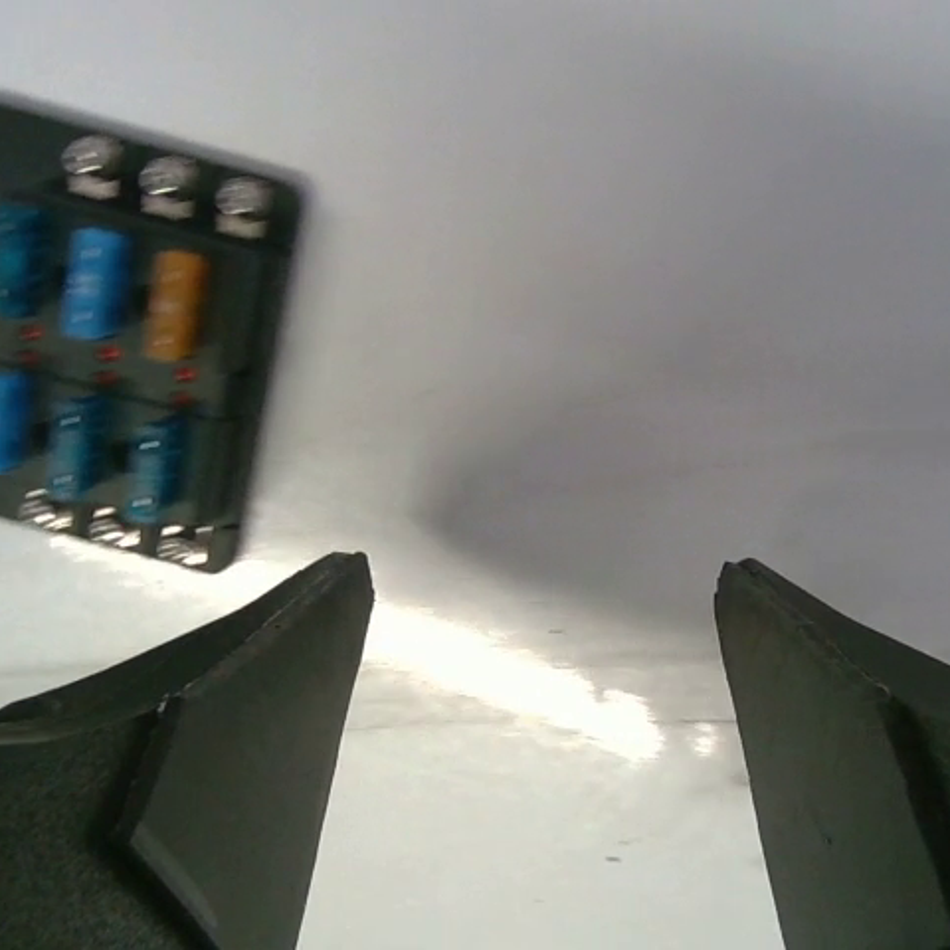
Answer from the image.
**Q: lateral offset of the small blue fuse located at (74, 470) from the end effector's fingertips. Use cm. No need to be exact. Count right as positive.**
-9

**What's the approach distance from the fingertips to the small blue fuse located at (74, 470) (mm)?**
15

